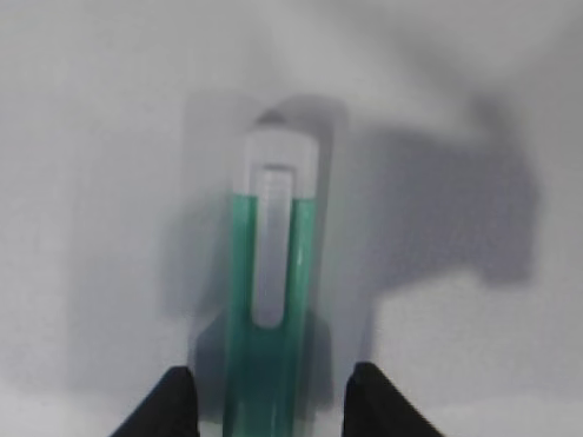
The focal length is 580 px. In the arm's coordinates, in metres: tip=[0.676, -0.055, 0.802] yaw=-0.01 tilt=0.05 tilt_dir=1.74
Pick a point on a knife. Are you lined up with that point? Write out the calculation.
Knife: at (265, 390)
Going straight down, the gripper lands at: (267, 382)
Error right in the image: about 0.000 m
Error up in the image: about 0.003 m
Image right, in the arm's axes = (cos(yaw), sin(yaw)) = (cos(-0.01), sin(-0.01)) = (1.000, -0.010)
Image up, in the arm's axes = (-sin(yaw), cos(yaw)) = (0.010, 1.000)
Move = error right * image right + error up * image up = 0.000 * (1.000, -0.010) + 0.003 * (0.010, 1.000) = (0.000, 0.003) m
Goal = tip + move = (0.676, -0.055) + (0.000, 0.003) = (0.676, -0.052) m
Length of the move = sqrt(0.000^2 + 0.003^2) = 0.003 m
Lined up (within 0.02 m)? 0.003 < 0.02, so yes
